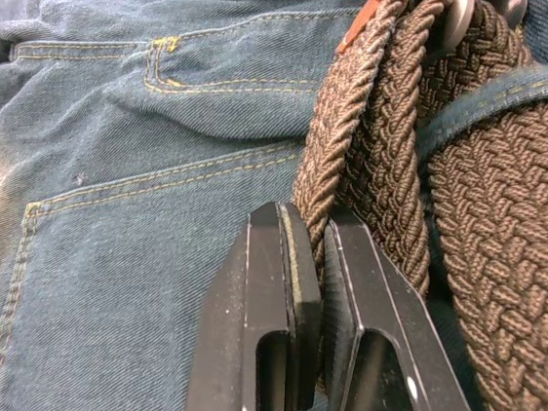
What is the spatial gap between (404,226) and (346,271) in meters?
0.026

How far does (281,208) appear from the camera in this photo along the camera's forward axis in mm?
82

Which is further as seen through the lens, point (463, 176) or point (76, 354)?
point (76, 354)

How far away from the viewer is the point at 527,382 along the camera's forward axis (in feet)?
0.209

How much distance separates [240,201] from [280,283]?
0.085 meters

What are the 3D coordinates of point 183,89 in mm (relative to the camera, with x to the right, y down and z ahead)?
(-40, -52, 171)

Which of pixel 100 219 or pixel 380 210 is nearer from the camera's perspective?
pixel 380 210

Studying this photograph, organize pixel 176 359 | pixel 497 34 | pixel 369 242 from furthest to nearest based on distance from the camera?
pixel 176 359, pixel 497 34, pixel 369 242

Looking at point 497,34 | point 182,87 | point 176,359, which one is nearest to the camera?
point 497,34

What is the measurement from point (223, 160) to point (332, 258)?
94 mm

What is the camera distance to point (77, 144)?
20.4 cm

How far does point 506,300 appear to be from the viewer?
0.070 metres

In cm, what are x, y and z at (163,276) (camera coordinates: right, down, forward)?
(-4.4, 2.8, 15.1)

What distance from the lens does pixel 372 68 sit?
0.277 ft

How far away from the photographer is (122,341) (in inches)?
5.86

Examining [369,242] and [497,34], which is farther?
[497,34]

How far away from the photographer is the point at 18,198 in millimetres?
211

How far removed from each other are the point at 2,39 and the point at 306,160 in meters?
0.280

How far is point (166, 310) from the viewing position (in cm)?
14.5

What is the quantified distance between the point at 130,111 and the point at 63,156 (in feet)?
0.168

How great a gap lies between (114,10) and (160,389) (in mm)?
217

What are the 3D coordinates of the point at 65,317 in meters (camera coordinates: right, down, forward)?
(-0.091, 0.049, 0.167)

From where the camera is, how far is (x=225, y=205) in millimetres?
148
